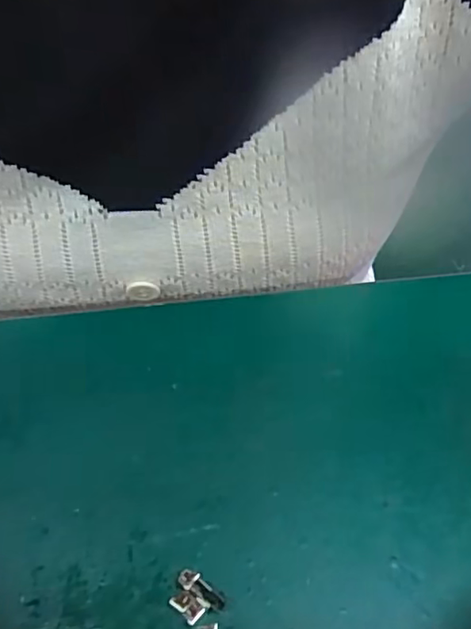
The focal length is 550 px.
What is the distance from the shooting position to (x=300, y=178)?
225 mm

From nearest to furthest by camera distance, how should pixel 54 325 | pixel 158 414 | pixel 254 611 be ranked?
pixel 254 611, pixel 158 414, pixel 54 325

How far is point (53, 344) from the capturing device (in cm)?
21.3

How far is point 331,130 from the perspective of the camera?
0.698ft

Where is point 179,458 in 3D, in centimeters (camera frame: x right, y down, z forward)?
(-1.8, 4.7, 18.2)

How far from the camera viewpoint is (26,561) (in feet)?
0.534

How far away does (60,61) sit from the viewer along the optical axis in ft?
0.660

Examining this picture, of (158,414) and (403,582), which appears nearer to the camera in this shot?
(403,582)

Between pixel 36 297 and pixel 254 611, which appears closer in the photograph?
pixel 254 611

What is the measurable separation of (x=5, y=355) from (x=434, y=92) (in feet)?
0.646

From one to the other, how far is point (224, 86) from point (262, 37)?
21 millimetres

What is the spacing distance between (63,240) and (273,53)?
0.372ft

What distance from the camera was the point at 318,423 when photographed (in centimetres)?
18.6

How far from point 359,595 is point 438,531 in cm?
3.2

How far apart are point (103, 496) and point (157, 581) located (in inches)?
1.25

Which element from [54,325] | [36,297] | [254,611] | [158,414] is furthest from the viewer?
[36,297]

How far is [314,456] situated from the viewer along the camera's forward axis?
0.179 meters

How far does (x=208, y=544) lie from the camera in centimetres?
16.5

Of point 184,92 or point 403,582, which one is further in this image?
point 184,92

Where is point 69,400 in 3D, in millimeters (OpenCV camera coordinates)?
(-59, 30, 198)

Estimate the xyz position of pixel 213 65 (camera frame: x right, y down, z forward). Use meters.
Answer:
(-0.008, -0.089, 0.201)

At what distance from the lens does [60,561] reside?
6.40 inches

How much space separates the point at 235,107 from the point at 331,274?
92 millimetres
